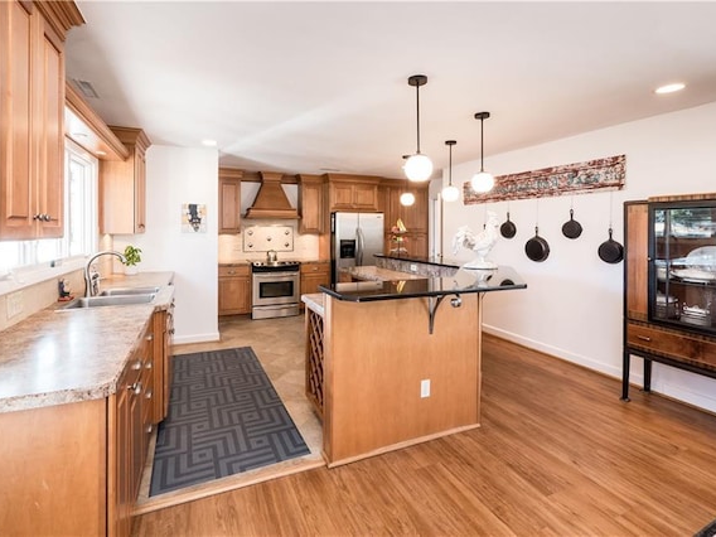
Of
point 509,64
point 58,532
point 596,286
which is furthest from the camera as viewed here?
point 596,286

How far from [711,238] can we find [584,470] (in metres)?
1.89

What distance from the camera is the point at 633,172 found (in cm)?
359

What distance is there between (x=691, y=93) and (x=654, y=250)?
119 cm

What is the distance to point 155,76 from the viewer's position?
2.55 meters

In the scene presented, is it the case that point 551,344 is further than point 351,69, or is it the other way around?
point 551,344

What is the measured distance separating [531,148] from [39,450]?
5.00 metres

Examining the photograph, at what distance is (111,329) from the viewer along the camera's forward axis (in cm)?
196

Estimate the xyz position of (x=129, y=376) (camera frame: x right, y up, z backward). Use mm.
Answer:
(-1000, -471, -1659)

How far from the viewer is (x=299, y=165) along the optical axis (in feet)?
19.0

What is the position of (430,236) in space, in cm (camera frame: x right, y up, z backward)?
(150, 67, -788)

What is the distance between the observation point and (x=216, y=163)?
4.76 m

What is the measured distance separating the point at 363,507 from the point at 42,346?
1.71 metres

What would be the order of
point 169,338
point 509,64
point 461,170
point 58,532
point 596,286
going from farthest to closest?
point 461,170 > point 596,286 > point 169,338 > point 509,64 > point 58,532

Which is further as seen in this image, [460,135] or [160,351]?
[460,135]

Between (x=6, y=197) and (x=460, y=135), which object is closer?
(x=6, y=197)

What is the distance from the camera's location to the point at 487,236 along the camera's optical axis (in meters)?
3.34

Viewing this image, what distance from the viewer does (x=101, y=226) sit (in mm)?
3868

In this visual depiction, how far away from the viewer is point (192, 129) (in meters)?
3.79

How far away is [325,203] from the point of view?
6.81 meters

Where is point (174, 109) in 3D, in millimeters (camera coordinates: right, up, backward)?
(-1539, 1338, -3186)

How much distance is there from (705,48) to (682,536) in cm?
258

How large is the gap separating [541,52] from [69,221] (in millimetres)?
3748
